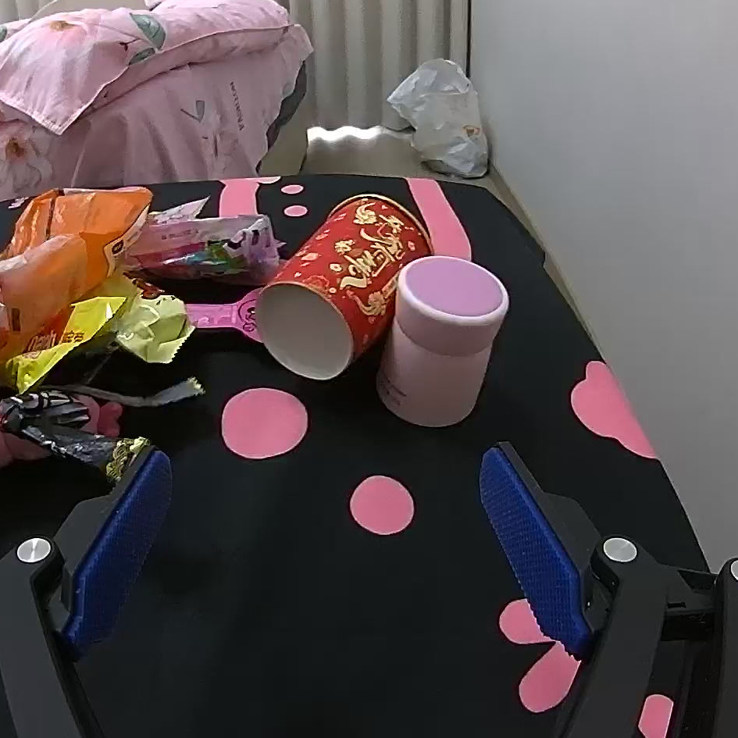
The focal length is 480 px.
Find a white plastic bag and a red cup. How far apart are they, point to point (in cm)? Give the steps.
White plastic bag: at (434, 100), depth ≈ 158.2 cm
Red cup: at (326, 308), depth ≈ 20.1 cm
Gap across the image ≈ 90.4 cm
Depth gap = 158.2 − 20.1 = 138.1 cm
Distance = √(gap across the image² + depth gap²) = √(90.4² + 138.1²) = 165.1 cm
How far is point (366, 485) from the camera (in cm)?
20.0
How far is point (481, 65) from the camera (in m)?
1.686
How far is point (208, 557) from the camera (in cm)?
17.1
